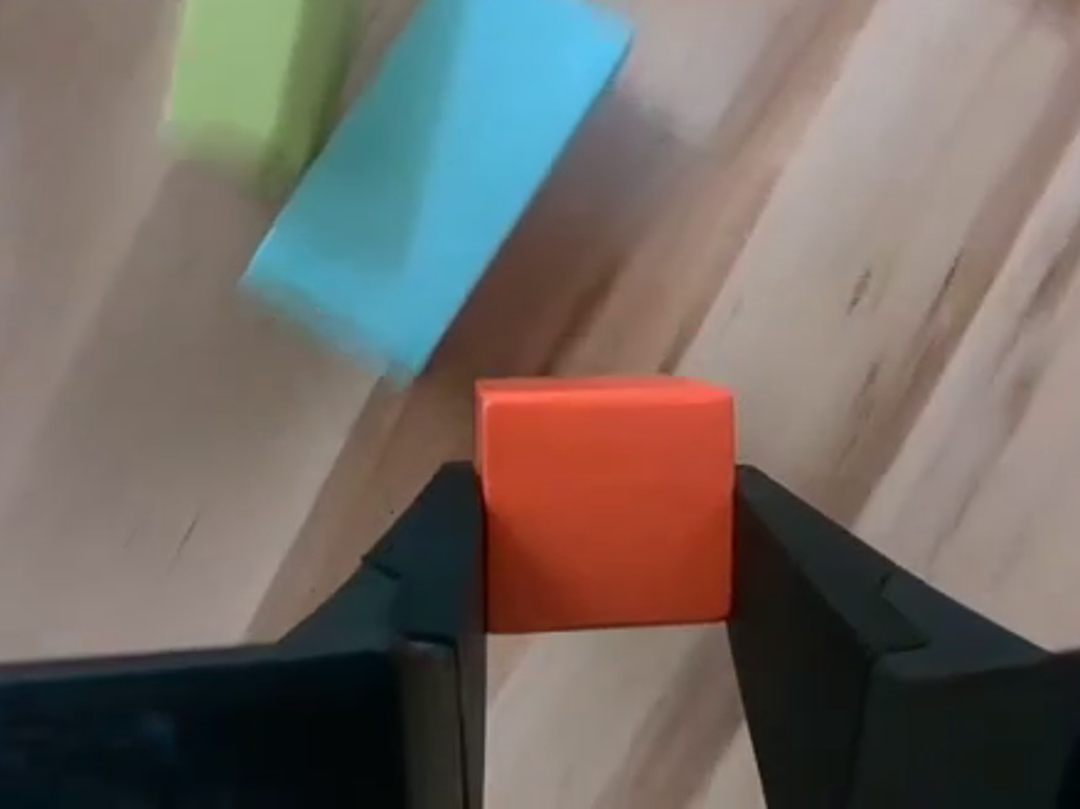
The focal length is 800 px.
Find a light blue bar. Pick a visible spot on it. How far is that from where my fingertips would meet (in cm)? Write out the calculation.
Where the fingertips would meet: pixel (630, 513), depth ~ 11.0 cm
Light blue bar: pixel (441, 183), depth ~ 11.7 cm
Forward = object depth - fingertip depth = 11.7 - 11.0 = 0.7 cm
Right of the fingertips ~ -2.7 cm
Down from the fingertips ~ -4.7 cm
Straight-line distance = sqrt(forward**2 + right**2 + down**2) = sqrt(0.7**2 + (-2.7)**2 + (-4.7)**2) = 5.5 cm
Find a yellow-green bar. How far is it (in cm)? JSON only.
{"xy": [266, 35], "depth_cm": 9.9}
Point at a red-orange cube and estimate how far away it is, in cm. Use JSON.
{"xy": [603, 502], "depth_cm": 9.3}
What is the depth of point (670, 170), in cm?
13.6
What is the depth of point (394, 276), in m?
0.117
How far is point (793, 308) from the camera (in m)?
0.141
